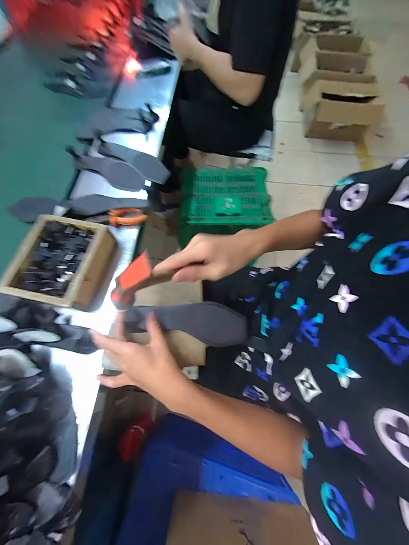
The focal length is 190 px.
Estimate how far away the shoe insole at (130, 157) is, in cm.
56.1
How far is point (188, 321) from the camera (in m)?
0.371
